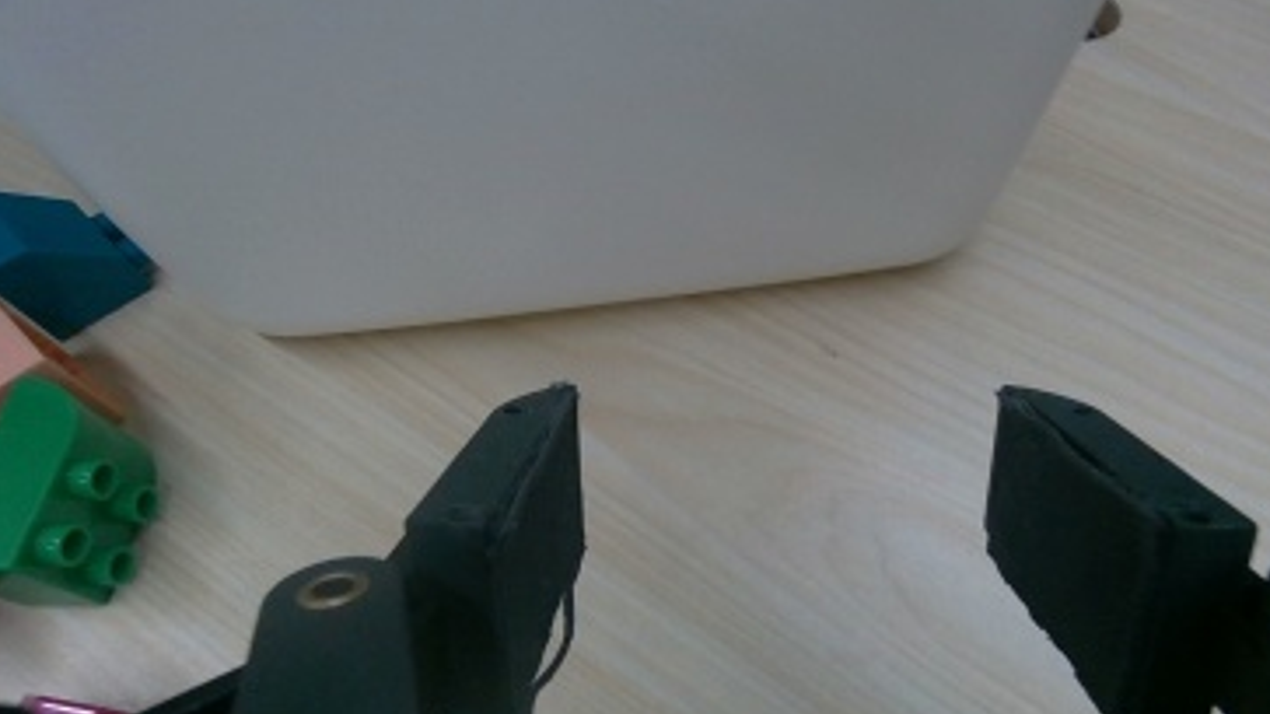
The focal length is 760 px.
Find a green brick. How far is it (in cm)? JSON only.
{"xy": [47, 495], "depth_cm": 16.8}
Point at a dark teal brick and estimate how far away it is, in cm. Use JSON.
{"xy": [47, 260], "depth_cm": 21.0}
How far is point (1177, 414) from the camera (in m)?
0.226
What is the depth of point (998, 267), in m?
0.252
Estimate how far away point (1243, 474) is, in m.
0.216
